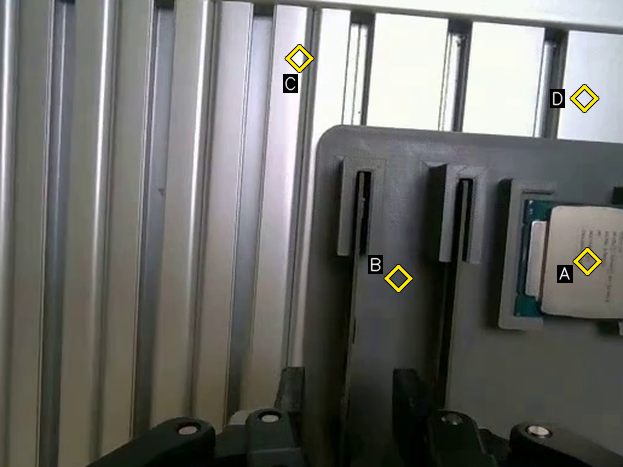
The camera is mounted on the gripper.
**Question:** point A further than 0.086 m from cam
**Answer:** yes

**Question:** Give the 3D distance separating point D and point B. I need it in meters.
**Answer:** 0.11 m

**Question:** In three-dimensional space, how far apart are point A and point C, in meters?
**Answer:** 0.14 m

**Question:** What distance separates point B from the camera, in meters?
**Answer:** 0.19 m

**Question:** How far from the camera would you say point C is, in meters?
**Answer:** 0.19 m

